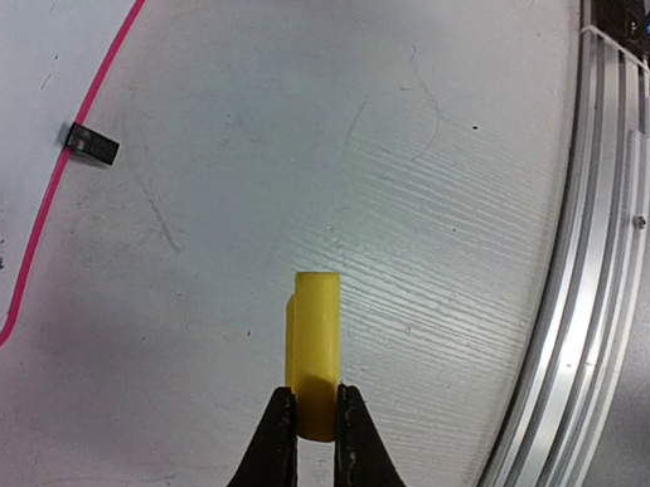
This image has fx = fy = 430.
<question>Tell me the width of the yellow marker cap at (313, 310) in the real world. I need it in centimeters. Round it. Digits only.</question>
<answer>1</answer>
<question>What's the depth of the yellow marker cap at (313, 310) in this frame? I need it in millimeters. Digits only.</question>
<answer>89</answer>
